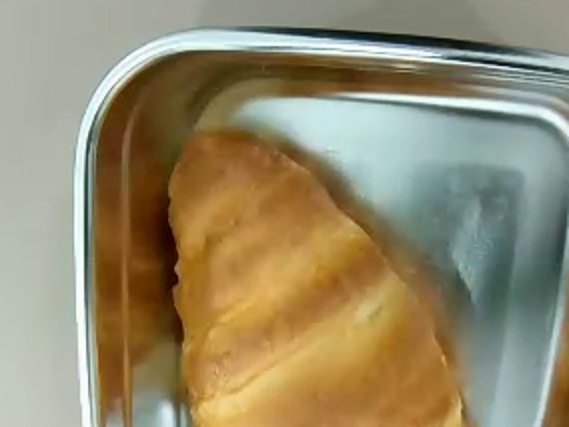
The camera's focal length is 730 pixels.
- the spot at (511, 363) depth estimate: 18.9 cm
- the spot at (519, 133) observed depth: 17.6 cm
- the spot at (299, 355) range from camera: 16.2 cm
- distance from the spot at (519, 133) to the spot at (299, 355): 7.8 cm
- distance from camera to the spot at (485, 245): 18.5 cm
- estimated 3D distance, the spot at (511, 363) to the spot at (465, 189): 5.0 cm
